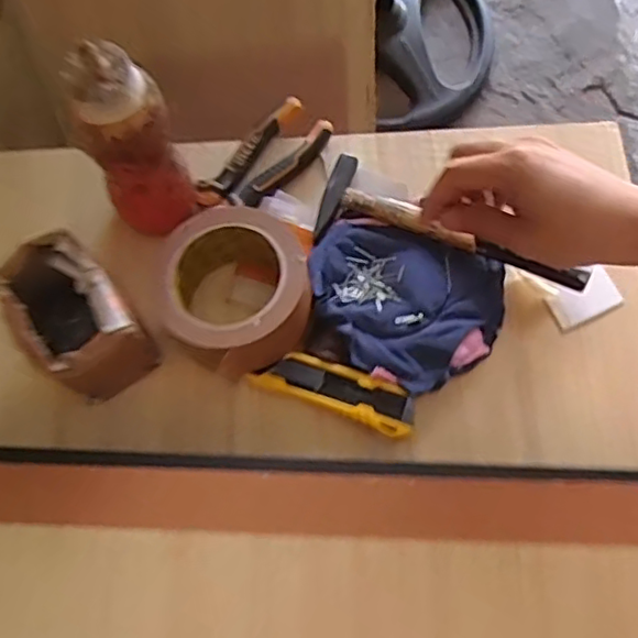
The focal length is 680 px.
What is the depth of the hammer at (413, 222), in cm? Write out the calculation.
Edges: (314, 227), (591, 274)
Actual span across the line of sight: about 21.1 cm
Apparent span = sqrt((591 - 314)^2 + (274 - 227)^2) = 281 px
Depth = focal length * actual span / apparent span = 680 * 21.1 / 281 = 51.1 cm
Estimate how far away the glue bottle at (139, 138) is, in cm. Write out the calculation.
Edges: (80, 42), (173, 230)
Actual span across the line of sight: about 13.7 cm
Apparent span = sqrt((173 - 80)^2 + (230 - 42)^2) = 210 px
Depth = focal length * actual span / apparent span = 680 * 13.7 / 210 = 44.4 cm
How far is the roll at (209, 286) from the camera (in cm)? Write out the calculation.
Edges: (230, 205), (230, 380)
Actual span across the line of sight: about 12.3 cm
Apparent span = 380 - 205 = 175 px
Depth = focal length * actual span / apparent span = 680 * 12.3 / 175 = 47.8 cm
